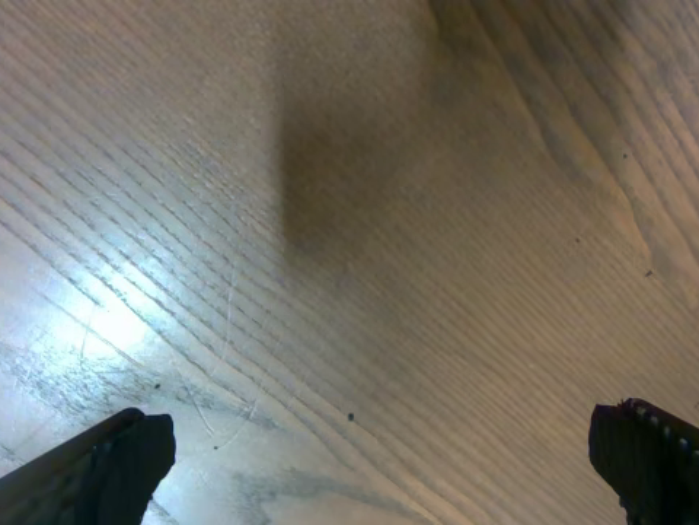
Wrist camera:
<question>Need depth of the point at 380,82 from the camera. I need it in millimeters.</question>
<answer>202</answer>
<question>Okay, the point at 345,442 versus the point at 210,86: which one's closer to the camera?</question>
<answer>point at 210,86</answer>
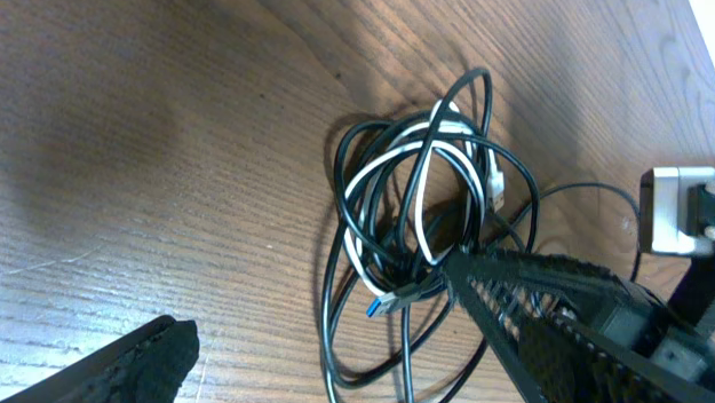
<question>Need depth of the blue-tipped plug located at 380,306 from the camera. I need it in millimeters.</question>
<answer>207</answer>
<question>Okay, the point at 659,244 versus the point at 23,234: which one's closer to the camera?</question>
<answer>point at 23,234</answer>
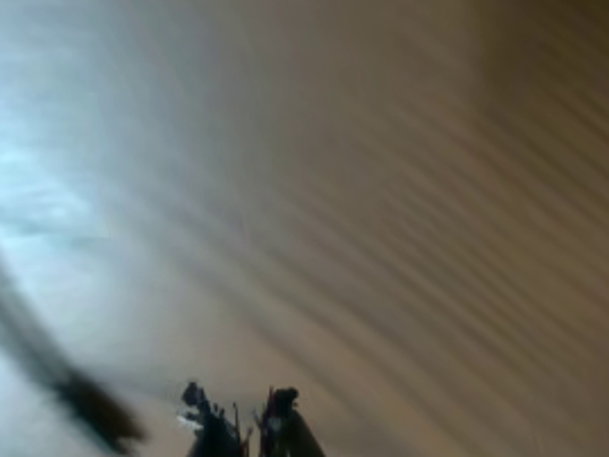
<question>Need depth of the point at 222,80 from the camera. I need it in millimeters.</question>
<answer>177</answer>
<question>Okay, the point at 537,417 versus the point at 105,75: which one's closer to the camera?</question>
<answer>point at 105,75</answer>
